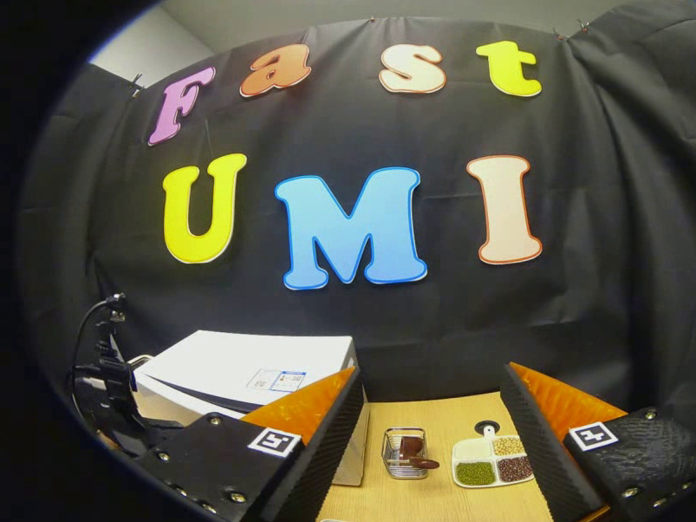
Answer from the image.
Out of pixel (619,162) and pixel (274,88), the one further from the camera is pixel (274,88).
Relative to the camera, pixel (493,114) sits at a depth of 571 millimetres.
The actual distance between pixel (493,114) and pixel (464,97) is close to 98 millimetres.
